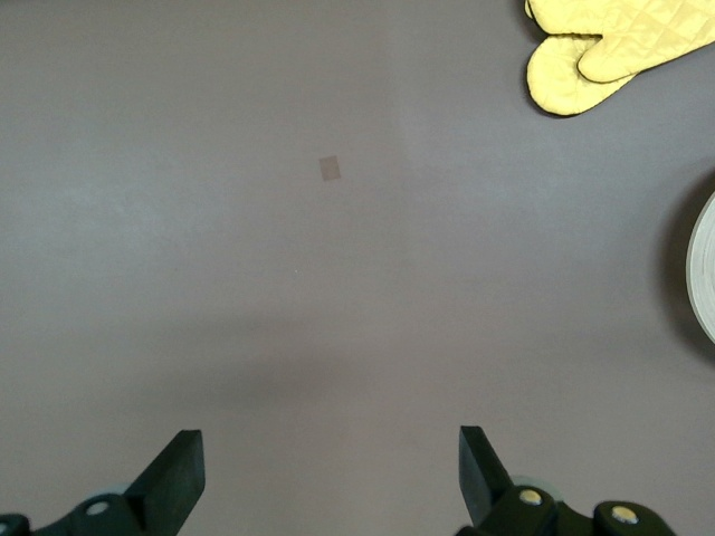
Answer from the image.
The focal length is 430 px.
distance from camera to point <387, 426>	59.1 cm
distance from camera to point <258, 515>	61.5 cm
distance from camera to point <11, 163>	58.9 cm
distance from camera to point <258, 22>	55.4 cm
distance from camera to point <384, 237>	56.8 cm
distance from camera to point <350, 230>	57.0 cm
